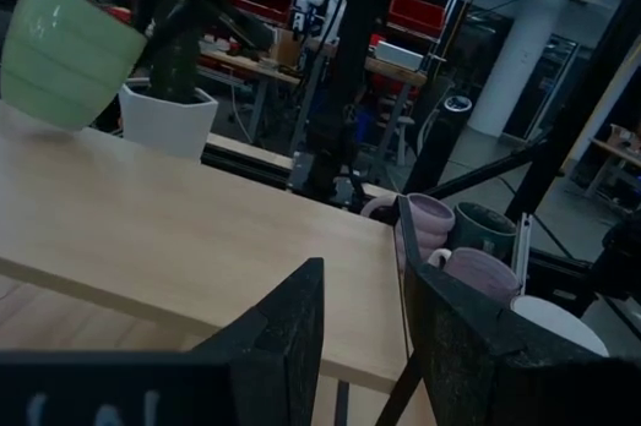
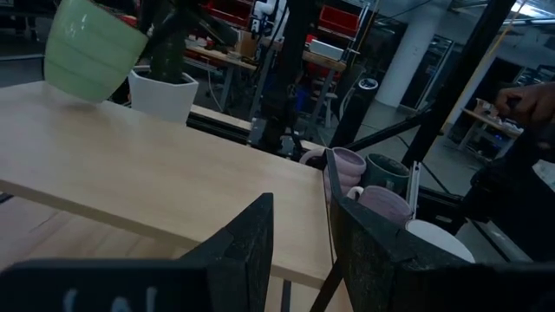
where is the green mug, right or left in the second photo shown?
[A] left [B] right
A
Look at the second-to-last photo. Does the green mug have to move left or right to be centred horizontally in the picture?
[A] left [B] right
B
